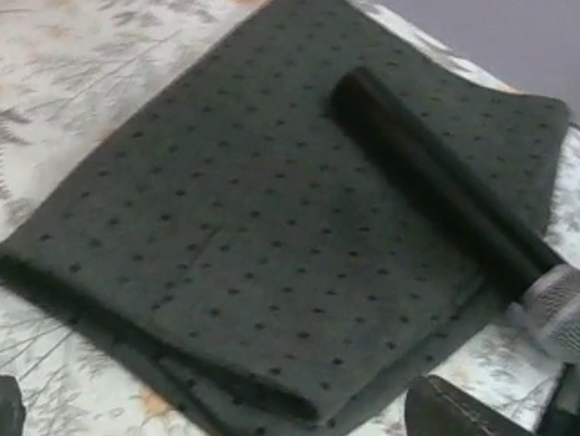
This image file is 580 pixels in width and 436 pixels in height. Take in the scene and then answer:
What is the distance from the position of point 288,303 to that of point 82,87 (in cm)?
19.8

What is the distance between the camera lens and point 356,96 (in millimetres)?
519

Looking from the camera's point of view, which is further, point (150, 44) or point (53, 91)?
point (150, 44)

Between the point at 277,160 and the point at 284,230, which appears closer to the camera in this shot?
the point at 284,230

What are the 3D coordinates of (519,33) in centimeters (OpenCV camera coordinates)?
(20.6, -16.5, 73.7)

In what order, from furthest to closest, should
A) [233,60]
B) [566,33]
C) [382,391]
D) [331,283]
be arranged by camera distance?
[566,33]
[233,60]
[331,283]
[382,391]

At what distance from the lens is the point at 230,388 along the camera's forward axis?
1.105 ft

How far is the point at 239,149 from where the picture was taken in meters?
0.470

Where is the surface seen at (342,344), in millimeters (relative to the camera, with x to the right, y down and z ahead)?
(24, 60, 369)

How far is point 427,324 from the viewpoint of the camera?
0.411 metres

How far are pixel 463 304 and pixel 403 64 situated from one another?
23.5cm

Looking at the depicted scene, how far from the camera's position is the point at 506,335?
0.452 meters

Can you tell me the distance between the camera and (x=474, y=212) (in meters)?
0.470

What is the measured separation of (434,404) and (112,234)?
0.853ft

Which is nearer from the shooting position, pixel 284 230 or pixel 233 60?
pixel 284 230

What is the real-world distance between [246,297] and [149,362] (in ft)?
0.195

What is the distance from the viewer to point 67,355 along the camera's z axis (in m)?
0.338

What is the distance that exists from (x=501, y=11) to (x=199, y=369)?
1.721 feet

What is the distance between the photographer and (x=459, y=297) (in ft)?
1.439

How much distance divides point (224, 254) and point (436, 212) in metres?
0.149

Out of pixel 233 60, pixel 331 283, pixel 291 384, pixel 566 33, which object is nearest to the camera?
pixel 291 384

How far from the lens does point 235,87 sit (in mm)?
500

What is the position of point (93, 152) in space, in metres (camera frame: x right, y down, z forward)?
(-0.106, -0.034, 0.413)
